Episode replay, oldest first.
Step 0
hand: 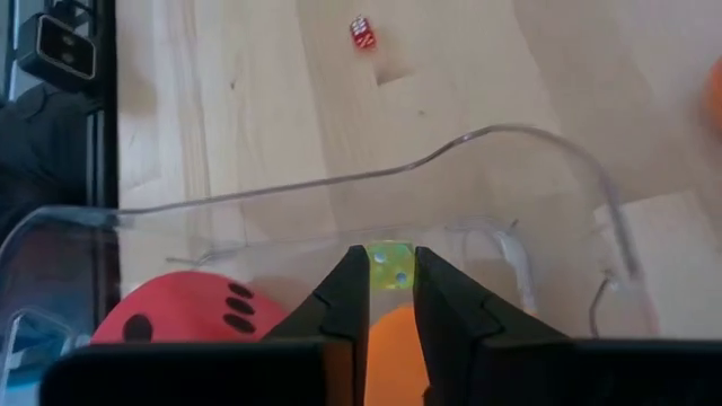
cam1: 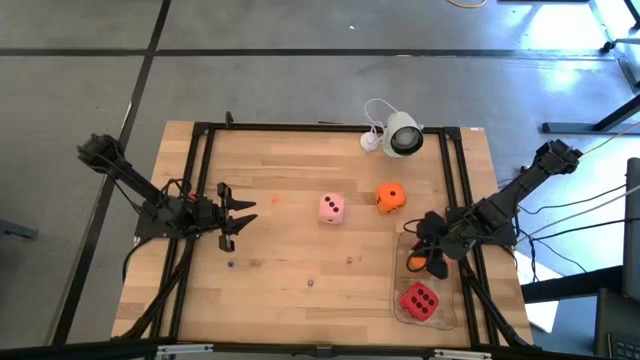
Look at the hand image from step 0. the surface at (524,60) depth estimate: 8.6 inches
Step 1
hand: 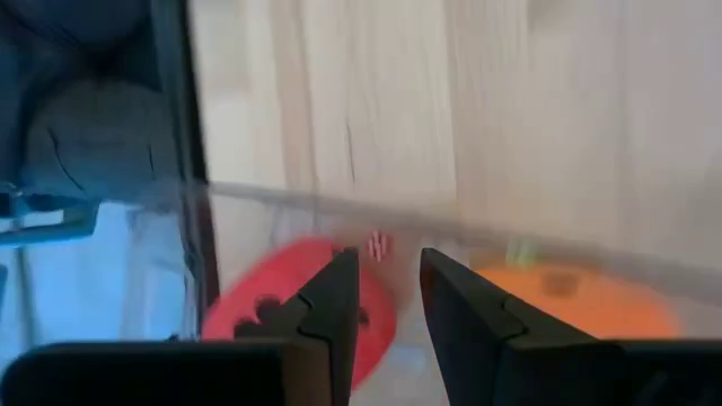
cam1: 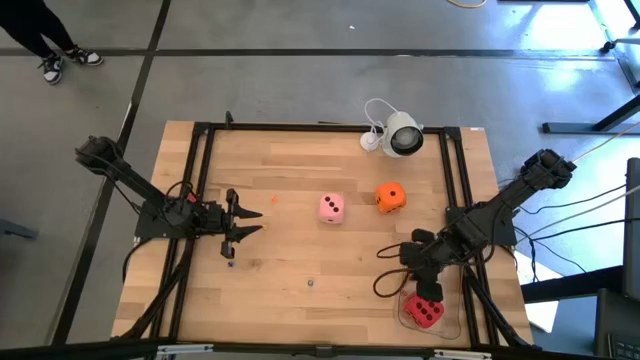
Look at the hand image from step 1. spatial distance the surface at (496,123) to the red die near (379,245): 4.2 inches
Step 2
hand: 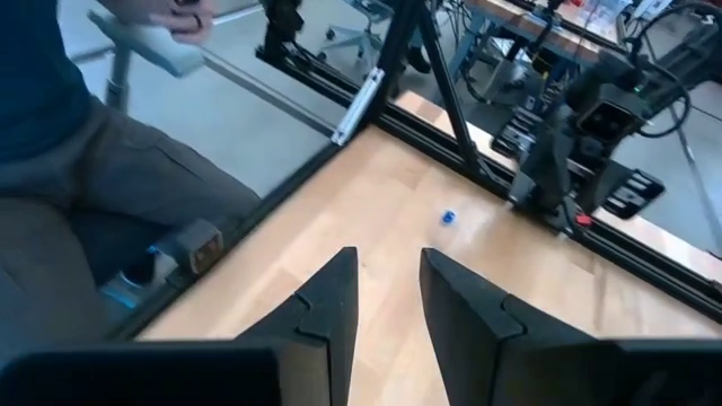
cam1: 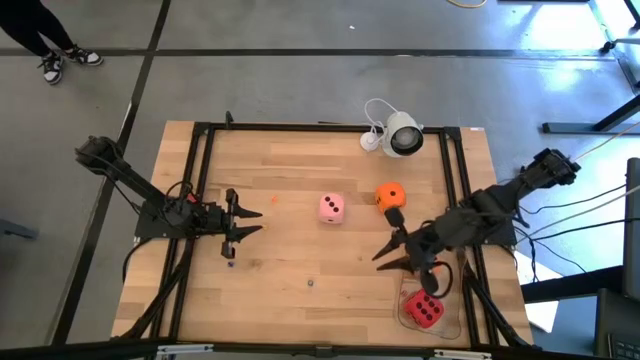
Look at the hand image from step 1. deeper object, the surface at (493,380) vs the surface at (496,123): the surface at (496,123)
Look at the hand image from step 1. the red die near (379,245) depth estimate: 9.6 inches
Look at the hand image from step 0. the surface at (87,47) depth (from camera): 12.7 inches
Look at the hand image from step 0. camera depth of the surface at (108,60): 13.3 inches
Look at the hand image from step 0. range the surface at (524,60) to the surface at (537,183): 3.0 inches
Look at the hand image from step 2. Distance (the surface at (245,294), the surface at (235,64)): 83.0 inches
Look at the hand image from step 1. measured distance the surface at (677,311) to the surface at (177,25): 14.8 inches
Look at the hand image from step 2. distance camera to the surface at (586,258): 24.8 inches
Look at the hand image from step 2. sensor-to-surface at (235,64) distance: 87.1 inches
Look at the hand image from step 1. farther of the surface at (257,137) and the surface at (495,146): the surface at (257,137)
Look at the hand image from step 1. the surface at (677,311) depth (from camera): 7.8 inches
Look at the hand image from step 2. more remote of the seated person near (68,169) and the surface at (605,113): the seated person near (68,169)
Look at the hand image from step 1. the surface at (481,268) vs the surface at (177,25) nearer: the surface at (481,268)
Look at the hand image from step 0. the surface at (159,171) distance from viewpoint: 11.5 inches
